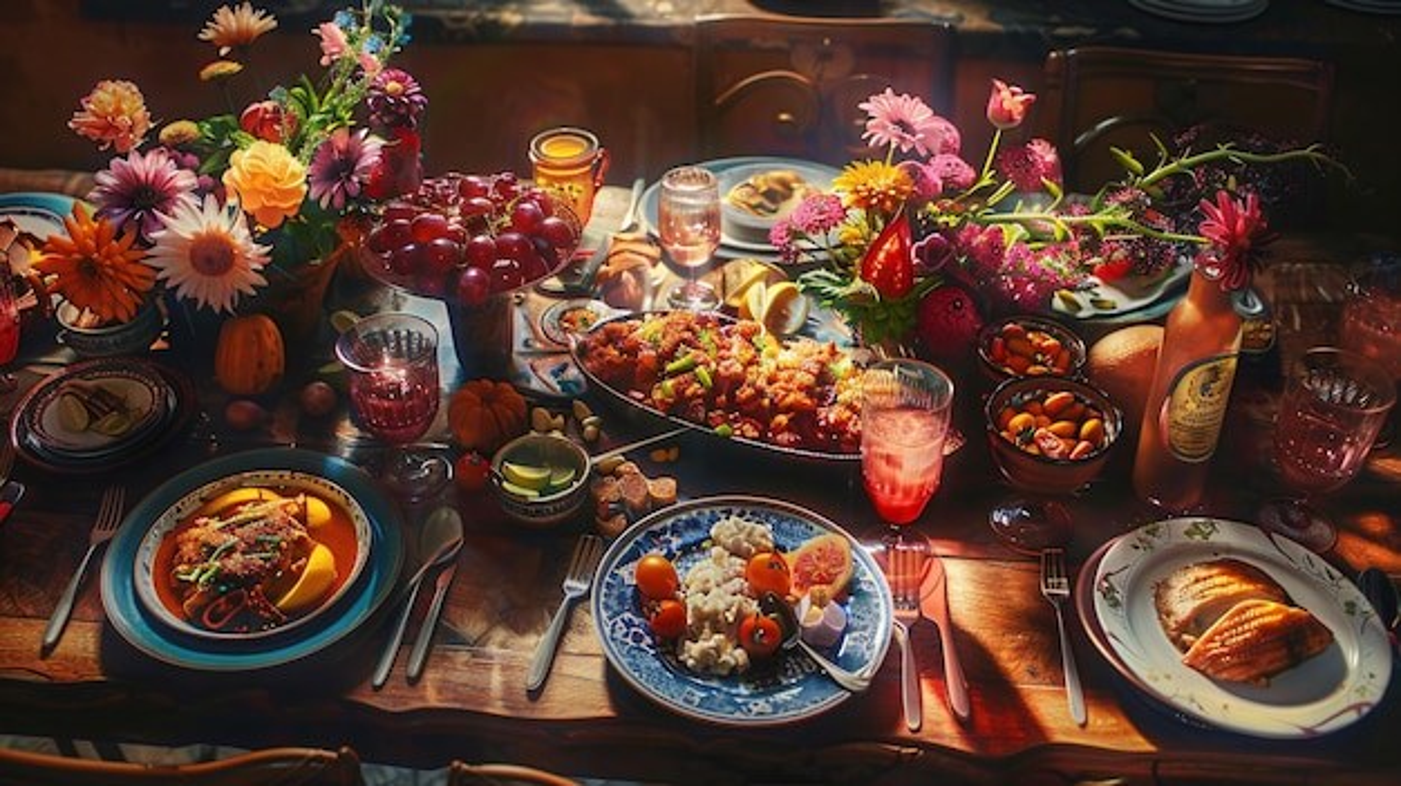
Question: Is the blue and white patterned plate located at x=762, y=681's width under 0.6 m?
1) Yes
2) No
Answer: 1)

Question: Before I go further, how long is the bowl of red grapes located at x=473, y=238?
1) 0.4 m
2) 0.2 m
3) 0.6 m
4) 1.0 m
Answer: 2)

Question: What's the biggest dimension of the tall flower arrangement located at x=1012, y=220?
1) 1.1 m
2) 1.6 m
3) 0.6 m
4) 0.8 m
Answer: 3)

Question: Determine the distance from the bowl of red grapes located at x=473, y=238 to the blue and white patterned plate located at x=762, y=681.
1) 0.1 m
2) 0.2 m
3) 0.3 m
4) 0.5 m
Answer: 4)

